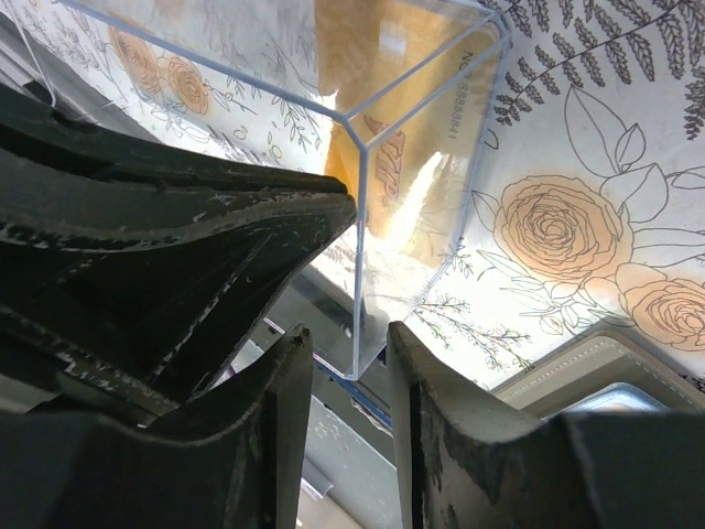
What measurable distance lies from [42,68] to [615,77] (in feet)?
1.19

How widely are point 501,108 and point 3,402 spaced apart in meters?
0.13

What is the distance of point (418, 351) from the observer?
0.11 meters

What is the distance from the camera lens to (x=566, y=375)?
17.1 cm

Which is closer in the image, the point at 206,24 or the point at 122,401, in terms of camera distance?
the point at 122,401

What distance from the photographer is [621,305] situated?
0.477 feet

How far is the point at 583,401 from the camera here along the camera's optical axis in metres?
0.16

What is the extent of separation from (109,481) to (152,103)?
260 millimetres

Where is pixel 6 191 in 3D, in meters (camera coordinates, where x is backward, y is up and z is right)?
(-0.069, 0.011, -0.050)

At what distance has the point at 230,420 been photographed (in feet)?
0.24

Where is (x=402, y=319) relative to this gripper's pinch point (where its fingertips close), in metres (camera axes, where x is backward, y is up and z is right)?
(-0.070, -0.005, 0.024)

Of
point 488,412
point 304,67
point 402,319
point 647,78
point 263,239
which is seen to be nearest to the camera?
point 488,412

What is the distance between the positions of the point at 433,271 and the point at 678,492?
0.16m

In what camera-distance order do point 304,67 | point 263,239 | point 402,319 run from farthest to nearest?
point 402,319
point 304,67
point 263,239

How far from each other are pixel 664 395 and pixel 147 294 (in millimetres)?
153

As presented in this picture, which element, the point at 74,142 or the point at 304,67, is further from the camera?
the point at 304,67

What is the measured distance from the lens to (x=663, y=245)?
0.12m

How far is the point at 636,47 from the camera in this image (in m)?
0.10

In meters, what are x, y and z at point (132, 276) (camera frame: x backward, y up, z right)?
(-0.107, -0.003, -0.050)

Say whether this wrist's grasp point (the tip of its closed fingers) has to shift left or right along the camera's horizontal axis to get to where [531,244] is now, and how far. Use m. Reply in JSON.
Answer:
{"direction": "right", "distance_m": 0.059}

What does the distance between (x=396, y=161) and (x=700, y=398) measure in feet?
0.38

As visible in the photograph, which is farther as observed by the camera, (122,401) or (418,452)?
(122,401)

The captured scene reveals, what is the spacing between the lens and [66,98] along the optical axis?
33.2 centimetres

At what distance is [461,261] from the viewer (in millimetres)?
179

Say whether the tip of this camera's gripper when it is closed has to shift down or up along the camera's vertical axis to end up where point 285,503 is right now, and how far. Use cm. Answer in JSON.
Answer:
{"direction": "down", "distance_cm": 2.6}

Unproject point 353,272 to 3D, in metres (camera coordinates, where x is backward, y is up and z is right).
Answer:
(-0.234, -0.004, 0.000)

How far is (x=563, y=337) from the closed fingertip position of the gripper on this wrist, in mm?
79
